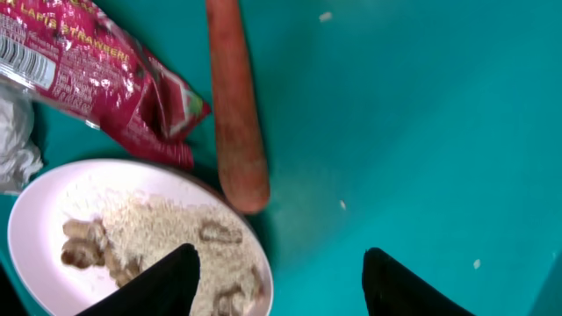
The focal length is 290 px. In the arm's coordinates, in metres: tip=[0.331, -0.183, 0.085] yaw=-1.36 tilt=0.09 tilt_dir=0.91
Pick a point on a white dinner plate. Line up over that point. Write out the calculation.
White dinner plate: at (67, 290)
Where the gripper would land: (289, 159)
Gap right in the image ≈ -0.173 m
Gap up in the image ≈ -0.116 m
Image right, in the arm's axes = (cos(yaw), sin(yaw)) = (cos(-1.36), sin(-1.36)) = (0.209, -0.978)
Image up, in the arm's axes = (-sin(yaw), cos(yaw)) = (0.978, 0.209)
Move = gap right × image right + gap up × image up = -0.173 × (0.209, -0.978) + (-0.116) × (0.978, 0.209) = (-0.150, 0.145) m
New position = tip + move = (0.331, -0.183) + (-0.150, 0.145) = (0.181, -0.038) m
Length of the move = √((-0.150)² + 0.145²) = 0.209 m
Lined up to begin with (within 0.02 m)? 0.209 ≥ 0.02, so no
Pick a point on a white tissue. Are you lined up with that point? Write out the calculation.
White tissue: at (20, 154)
Where the gripper would land: (289, 159)
Gap right in the image ≈ -0.161 m
Gap up in the image ≈ 0.004 m
Image right, in the arm's axes = (cos(yaw), sin(yaw)) = (cos(-1.36), sin(-1.36)) = (0.209, -0.978)
Image up, in the arm's axes = (-sin(yaw), cos(yaw)) = (0.978, 0.209)
Move = gap right × image right + gap up × image up = -0.161 × (0.209, -0.978) + 0.004 × (0.978, 0.209) = (-0.030, 0.158) m
New position = tip + move = (0.331, -0.183) + (-0.030, 0.158) = (0.301, -0.025) m
Length of the move = √((-0.030)² + 0.158²) = 0.161 m
Lined up (within 0.02 m)? 0.161 ≥ 0.02, so no
